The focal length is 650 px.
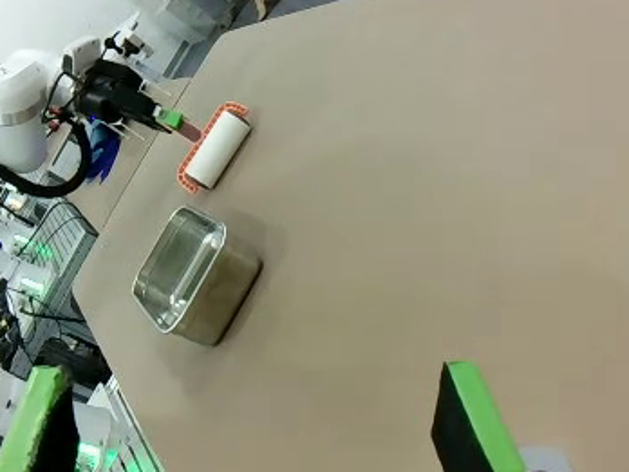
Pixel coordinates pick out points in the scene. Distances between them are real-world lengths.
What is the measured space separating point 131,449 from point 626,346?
0.88 metres

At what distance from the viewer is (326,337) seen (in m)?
0.53

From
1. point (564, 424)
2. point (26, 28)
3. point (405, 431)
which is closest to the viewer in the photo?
point (564, 424)

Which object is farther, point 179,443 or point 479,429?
point 179,443

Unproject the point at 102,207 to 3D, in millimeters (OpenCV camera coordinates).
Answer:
(-747, -99, 2231)

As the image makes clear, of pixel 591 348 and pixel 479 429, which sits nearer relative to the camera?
pixel 479 429

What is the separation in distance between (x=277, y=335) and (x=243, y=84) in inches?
21.04

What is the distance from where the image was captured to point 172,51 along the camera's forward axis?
450.3 centimetres

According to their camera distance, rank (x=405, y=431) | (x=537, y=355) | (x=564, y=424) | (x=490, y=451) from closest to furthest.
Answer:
(x=490, y=451) → (x=564, y=424) → (x=537, y=355) → (x=405, y=431)

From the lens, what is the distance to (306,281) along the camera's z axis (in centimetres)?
59.3

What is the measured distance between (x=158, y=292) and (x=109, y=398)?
1.611 ft

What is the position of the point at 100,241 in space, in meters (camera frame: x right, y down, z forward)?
(-0.404, 0.012, 1.196)

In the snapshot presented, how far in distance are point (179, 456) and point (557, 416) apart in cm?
39.5

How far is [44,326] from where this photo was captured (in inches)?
82.25

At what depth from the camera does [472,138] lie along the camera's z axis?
1.663 feet

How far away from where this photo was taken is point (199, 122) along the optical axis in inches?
42.61

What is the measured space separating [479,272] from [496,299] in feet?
0.09

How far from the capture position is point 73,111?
94.9cm

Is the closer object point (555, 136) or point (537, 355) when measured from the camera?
point (537, 355)

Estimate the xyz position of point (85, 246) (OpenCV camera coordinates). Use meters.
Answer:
(-0.767, 0.041, 2.117)

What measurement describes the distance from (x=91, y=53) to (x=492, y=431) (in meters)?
0.95

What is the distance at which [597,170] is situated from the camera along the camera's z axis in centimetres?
39.2

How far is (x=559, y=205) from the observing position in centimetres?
40.6
